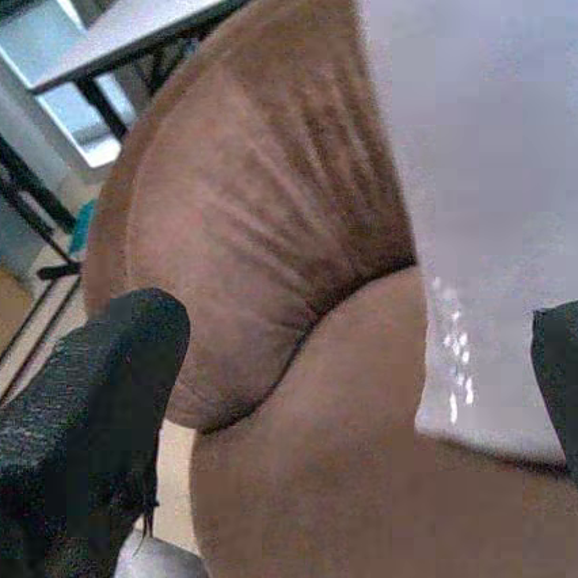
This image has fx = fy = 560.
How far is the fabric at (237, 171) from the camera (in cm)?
73.1
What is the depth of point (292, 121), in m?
0.669
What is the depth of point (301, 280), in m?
0.723
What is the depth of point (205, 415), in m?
0.660
